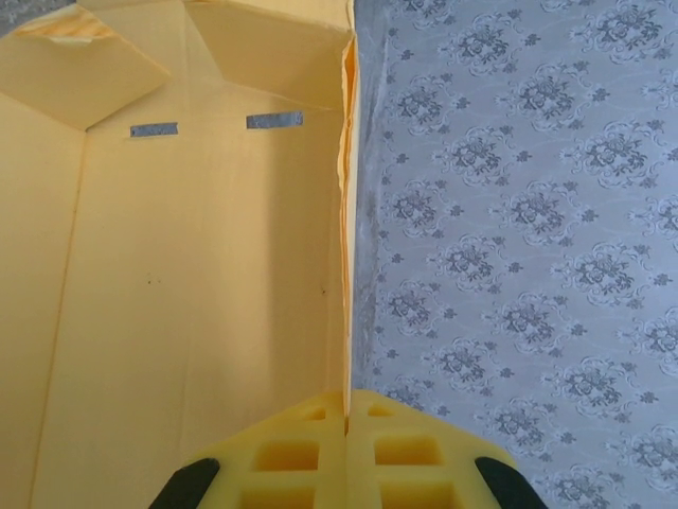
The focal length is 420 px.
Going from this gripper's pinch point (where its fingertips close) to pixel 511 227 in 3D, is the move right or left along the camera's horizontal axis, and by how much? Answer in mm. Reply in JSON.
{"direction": "right", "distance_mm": 180}

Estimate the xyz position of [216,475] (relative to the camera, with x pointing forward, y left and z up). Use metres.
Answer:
(0.060, 0.018, -0.032)

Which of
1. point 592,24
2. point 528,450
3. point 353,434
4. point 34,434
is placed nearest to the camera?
point 353,434

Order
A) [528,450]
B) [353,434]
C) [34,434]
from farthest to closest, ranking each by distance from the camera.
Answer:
1. [528,450]
2. [34,434]
3. [353,434]

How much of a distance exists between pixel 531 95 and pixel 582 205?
123 millimetres

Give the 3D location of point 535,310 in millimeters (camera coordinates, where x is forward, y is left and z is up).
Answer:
(436, -206, -58)

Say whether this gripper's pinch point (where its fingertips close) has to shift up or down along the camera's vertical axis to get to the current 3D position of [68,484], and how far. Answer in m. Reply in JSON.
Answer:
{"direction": "down", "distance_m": 0.055}

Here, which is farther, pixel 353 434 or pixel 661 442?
pixel 661 442

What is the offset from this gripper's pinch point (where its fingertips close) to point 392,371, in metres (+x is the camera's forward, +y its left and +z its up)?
(0.409, -0.062, -0.106)

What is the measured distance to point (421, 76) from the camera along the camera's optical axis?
46.1 cm

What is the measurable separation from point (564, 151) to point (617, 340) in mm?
197

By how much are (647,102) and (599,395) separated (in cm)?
28.9

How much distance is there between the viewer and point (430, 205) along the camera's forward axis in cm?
46.9

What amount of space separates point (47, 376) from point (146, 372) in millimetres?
39

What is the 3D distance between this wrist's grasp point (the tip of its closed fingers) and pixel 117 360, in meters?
0.12

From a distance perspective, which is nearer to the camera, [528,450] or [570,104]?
[570,104]

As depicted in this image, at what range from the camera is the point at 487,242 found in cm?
44.8

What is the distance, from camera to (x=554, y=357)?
432 millimetres

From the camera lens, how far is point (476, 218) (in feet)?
1.48

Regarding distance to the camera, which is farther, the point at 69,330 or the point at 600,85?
the point at 600,85

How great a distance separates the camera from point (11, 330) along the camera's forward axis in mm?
156

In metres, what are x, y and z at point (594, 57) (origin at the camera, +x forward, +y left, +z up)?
(0.397, -0.247, 0.191)

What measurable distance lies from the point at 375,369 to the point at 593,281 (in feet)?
0.85

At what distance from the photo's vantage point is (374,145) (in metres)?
0.43

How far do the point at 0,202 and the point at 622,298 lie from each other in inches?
18.93

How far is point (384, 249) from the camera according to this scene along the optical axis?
49.4 cm

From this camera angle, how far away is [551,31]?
0.41 metres
